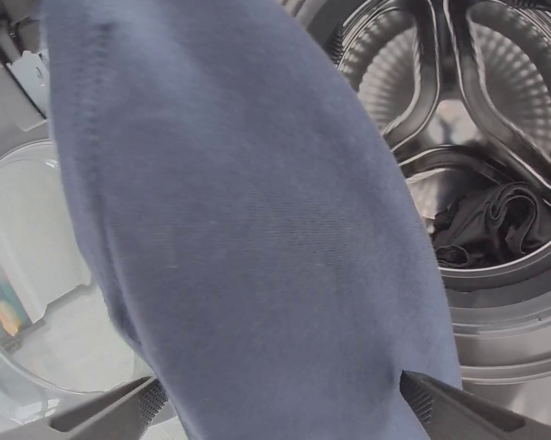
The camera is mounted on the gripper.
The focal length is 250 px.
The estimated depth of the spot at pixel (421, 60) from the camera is 34 centimetres.
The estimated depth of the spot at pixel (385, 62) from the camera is 38 centimetres.
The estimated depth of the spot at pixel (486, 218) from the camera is 23 centimetres.
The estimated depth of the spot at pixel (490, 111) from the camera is 29 centimetres.
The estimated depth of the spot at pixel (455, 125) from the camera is 34 centimetres.
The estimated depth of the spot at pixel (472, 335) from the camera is 17 centimetres.
